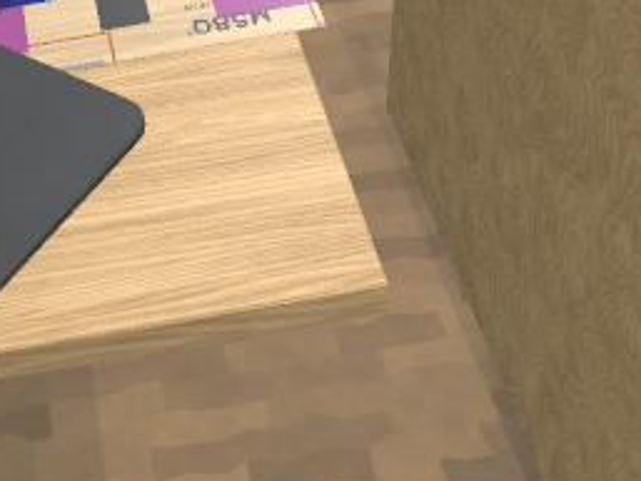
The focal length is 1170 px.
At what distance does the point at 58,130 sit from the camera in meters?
0.766

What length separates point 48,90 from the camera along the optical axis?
0.790m

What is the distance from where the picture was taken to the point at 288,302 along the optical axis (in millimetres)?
696

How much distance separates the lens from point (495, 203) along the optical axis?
1.547 meters
